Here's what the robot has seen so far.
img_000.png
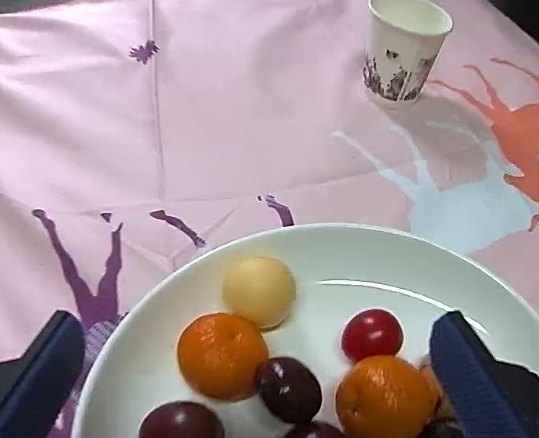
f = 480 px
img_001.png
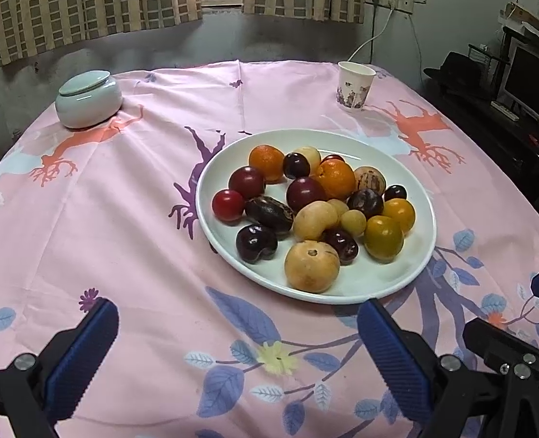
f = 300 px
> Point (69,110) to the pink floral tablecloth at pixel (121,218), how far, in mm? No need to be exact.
Approximately 304 mm.
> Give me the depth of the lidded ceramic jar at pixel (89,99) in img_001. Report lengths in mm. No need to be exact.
Approximately 427 mm.
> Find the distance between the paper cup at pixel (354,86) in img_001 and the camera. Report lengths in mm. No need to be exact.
Approximately 477 mm.
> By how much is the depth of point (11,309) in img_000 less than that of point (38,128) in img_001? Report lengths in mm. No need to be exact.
187 mm.
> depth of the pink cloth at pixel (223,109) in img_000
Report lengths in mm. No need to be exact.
Approximately 389 mm.
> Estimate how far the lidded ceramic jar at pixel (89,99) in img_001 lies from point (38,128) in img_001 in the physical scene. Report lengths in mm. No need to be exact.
Approximately 157 mm.
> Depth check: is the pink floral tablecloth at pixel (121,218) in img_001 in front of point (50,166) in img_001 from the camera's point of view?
Yep.
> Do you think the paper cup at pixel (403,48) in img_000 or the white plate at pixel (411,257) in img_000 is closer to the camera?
The white plate.
